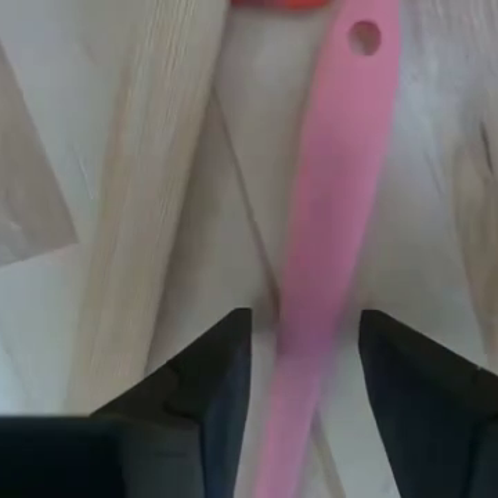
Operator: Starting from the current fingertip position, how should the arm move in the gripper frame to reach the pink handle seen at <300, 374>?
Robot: 0.2 cm to the left, 1.3 cm down and 0.1 cm back
